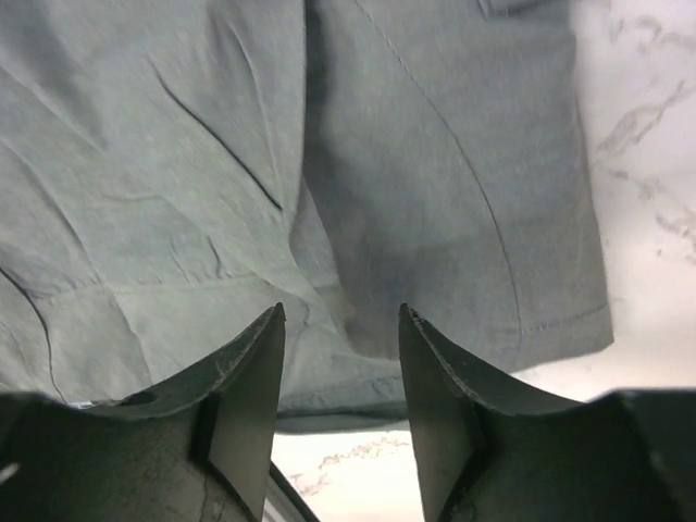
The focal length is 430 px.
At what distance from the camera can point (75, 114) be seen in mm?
166

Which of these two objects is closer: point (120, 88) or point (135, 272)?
point (120, 88)

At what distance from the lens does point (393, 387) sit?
24.9cm

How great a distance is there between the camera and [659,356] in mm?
208

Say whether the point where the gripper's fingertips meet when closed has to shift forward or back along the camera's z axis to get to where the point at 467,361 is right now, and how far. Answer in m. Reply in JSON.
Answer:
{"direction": "back", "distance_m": 0.053}

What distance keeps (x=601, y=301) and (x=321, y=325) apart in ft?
0.443

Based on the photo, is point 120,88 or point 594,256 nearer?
point 120,88

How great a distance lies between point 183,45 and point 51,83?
0.213 feet

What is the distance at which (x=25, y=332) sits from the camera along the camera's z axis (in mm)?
281

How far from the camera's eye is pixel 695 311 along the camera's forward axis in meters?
0.191

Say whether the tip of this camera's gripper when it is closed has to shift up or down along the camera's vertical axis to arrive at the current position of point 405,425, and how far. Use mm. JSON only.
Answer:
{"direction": "down", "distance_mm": 81}

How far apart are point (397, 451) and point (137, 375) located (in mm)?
190

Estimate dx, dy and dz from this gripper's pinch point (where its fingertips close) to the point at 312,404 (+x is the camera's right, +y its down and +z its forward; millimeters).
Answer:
(-19, 67, 114)

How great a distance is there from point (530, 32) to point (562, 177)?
5.3 cm

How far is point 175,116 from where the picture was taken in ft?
0.501

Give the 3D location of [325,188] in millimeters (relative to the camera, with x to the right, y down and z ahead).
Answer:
(-8, -29, 171)

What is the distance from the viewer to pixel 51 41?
0.526 ft

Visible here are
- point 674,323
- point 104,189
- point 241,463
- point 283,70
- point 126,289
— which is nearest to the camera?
point 241,463

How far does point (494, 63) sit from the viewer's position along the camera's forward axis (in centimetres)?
13.9

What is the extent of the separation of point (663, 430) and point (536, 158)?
0.140 metres

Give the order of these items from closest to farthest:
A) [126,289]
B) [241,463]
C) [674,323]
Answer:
[241,463], [674,323], [126,289]

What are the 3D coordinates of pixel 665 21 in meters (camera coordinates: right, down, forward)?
(0.105, -0.079, 0.139)

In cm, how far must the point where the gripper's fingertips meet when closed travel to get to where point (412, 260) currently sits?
4.9

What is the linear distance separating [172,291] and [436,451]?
192 millimetres

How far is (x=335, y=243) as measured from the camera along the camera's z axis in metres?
0.179

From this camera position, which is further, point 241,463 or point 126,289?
point 126,289

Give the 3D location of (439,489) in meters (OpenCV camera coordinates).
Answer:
(0.020, 0.048, 0.089)
